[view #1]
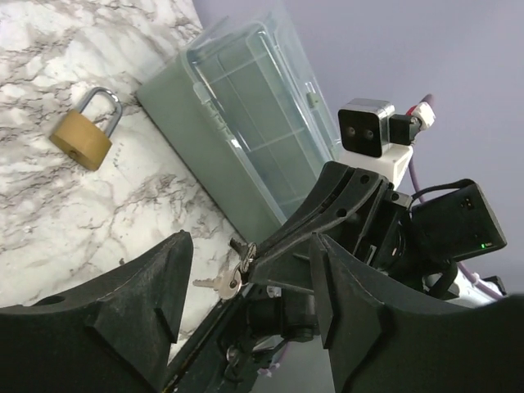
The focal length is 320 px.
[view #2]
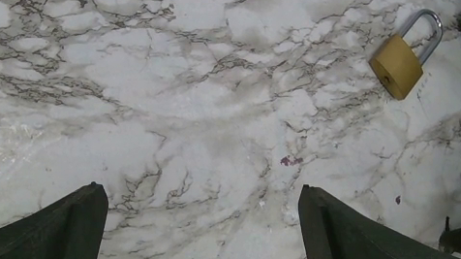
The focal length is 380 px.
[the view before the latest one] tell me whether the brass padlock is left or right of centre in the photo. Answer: Left.
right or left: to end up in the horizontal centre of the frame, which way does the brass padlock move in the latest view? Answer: Left.
